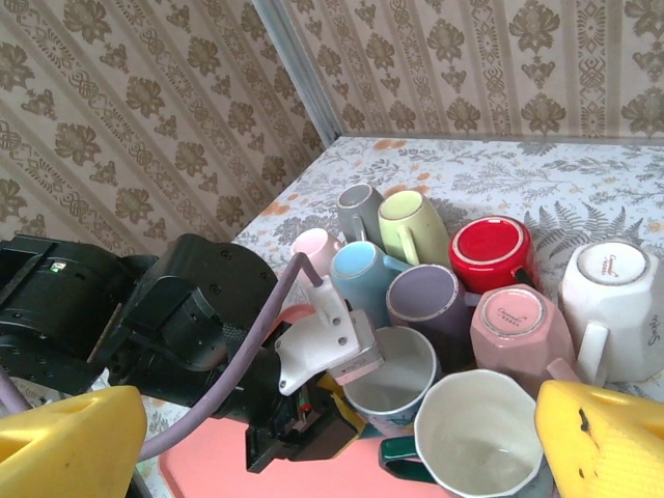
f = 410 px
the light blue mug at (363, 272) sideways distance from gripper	Right: 32 millimetres.
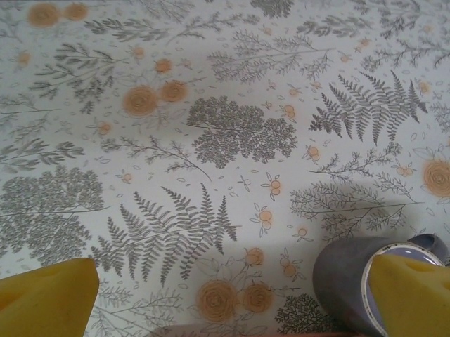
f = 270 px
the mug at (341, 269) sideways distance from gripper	Right: 95 millimetres.
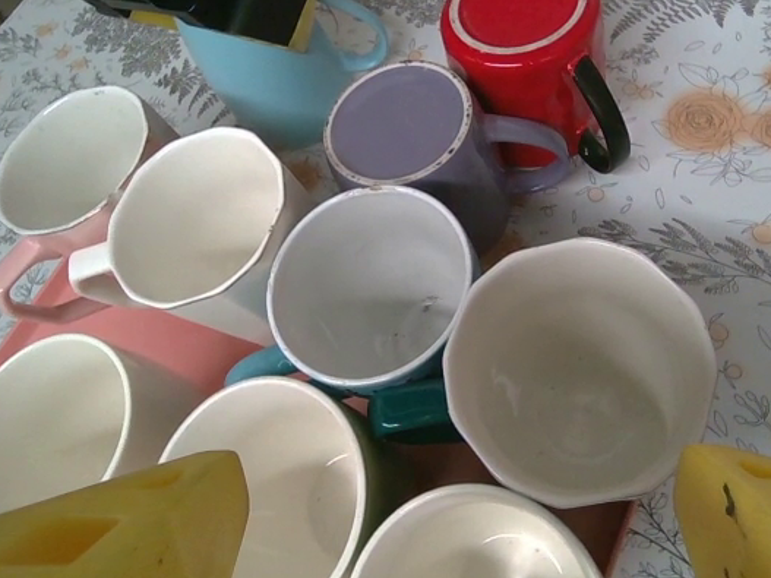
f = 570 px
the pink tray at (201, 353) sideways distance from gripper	Left: 149 millimetres.
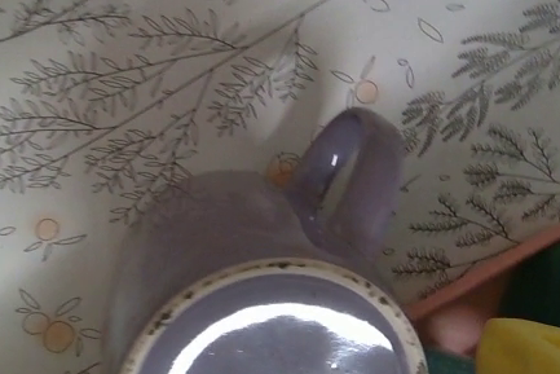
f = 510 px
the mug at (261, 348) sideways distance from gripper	Right: 8 millimetres.
